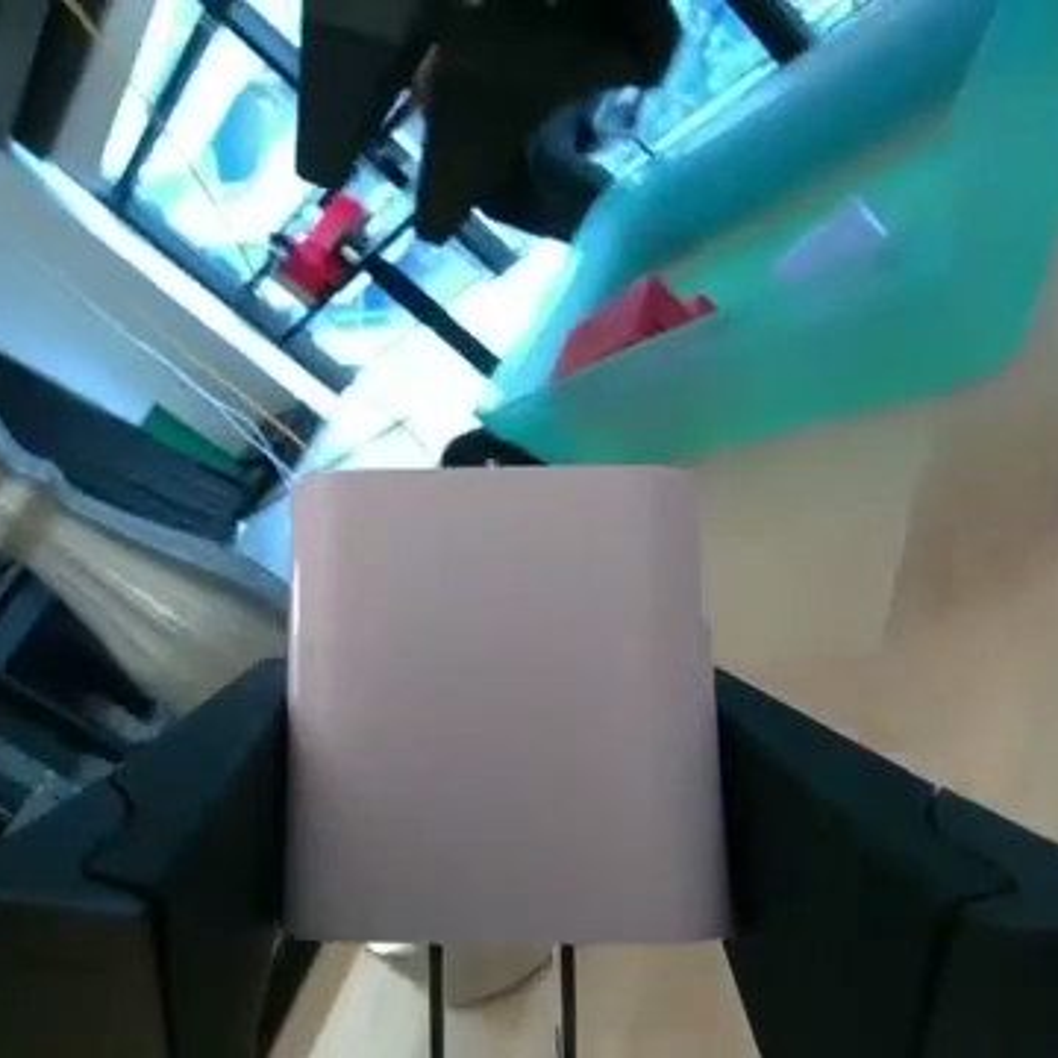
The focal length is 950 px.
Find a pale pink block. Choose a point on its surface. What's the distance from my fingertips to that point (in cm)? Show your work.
Where the fingertips would meet: at (485, 705), depth ≈ 11.0 cm
Pale pink block: at (506, 700), depth ≈ 8.5 cm
Forward = object depth - fingertip depth = 8.5 - 11.0 = -2.5 cm
Right of the fingertips ≈ 0.0 cm
Down from the fingertips ≈ -0.5 cm
Straight-line distance = sqrt(forward^2 + right^2 + down^2) = sqrt((-2.5)^2 + 0.0^2 + (-0.5)^2) = 2.5 cm
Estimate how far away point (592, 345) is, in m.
0.460
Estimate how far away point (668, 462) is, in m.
0.442
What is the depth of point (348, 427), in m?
4.786
